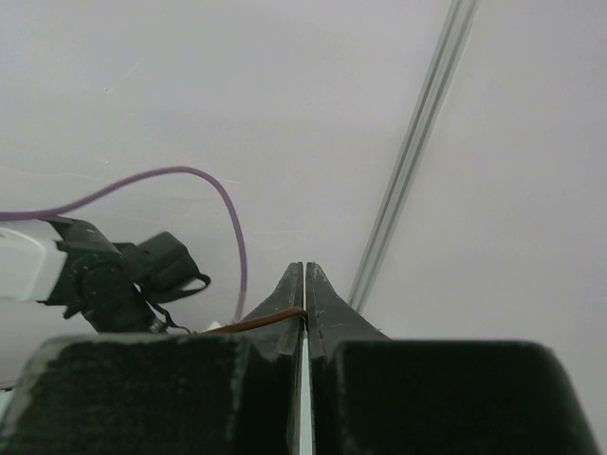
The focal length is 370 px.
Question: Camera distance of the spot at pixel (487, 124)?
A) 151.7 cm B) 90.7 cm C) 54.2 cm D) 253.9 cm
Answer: C

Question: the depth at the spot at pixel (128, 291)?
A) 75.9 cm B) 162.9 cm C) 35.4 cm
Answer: C

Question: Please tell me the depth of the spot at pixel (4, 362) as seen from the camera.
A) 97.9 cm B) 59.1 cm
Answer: B

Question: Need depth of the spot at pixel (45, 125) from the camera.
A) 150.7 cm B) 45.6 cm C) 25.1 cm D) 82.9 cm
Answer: B

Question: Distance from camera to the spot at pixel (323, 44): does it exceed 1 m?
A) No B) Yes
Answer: A

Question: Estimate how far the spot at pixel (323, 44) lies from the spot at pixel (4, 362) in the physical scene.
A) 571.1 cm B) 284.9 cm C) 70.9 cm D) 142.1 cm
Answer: C

